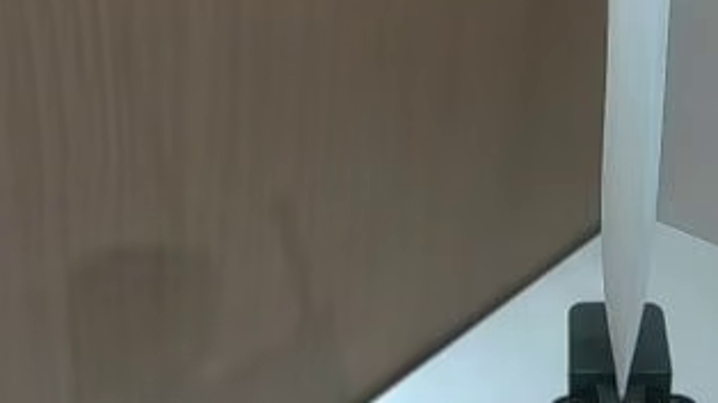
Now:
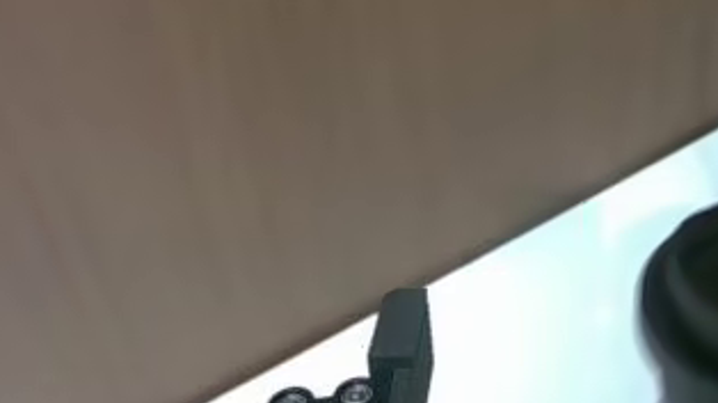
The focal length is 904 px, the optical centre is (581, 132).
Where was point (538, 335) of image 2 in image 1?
out of view
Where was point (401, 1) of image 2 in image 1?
[33, 341]
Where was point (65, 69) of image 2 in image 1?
out of view
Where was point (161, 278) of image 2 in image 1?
out of view
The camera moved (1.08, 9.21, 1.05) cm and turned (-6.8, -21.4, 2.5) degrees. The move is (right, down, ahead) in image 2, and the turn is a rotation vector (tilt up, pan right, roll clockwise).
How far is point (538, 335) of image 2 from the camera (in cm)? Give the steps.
Same point in image 1: out of view, so can't triangulate
Depth by eye ~ 39.9 cm
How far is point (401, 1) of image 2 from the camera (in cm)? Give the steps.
Same point in image 1: (33, 341)
Lens distortion: too large to triangulate
Depth by eye ~ 36.6 cm
